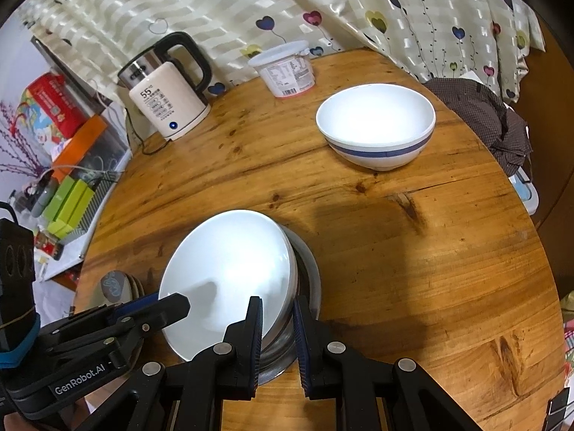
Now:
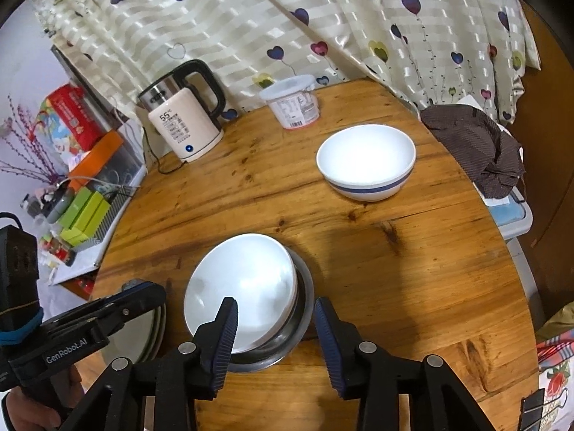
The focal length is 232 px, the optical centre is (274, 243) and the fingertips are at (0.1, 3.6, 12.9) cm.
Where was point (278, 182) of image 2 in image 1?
[270, 152]
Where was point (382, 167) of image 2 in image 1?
[396, 128]
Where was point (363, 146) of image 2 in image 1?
[371, 106]
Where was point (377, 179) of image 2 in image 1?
[392, 141]
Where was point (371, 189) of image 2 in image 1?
[385, 152]
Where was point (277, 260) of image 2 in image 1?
[270, 241]
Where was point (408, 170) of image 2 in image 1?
[428, 132]
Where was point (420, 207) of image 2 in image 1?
[439, 178]
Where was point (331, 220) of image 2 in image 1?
[335, 193]
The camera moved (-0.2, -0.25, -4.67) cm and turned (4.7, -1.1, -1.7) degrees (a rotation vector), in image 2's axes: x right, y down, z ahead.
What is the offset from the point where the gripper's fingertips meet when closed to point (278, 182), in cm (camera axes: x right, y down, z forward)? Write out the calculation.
In image 1: (270, 152)
Lens distortion: small
With the camera's turn undone = (270, 152) rotated by (-4.7, 1.1, 1.7) degrees = (277, 173)
Parallax in y = 173 - 182 = -9 px, too small to triangulate
Depth by eye ≈ 34.8 cm
Right of the camera ≈ 0.7 cm
Down from the camera ≈ -9.3 cm
From the fingertips = (right, down, depth) - fingertips = (0.7, -9.3, 34.8) - (0.1, 3.6, 12.9) = (0.6, -12.9, 21.9) cm
Would the fingertips close on that exact spot? no
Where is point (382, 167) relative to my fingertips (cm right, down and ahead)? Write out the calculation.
In image 1: (396, 128)
Lens distortion: too large to triangulate
Depth by eye ≈ 24.5 cm
Right of the camera ≈ 13.0 cm
Down from the camera ≈ -9.1 cm
From the fingertips = (right, down, depth) - fingertips = (13.0, -9.1, 24.5) - (0.1, 3.6, 12.9) = (12.9, -12.7, 11.6) cm
Would the fingertips close on that exact spot? no
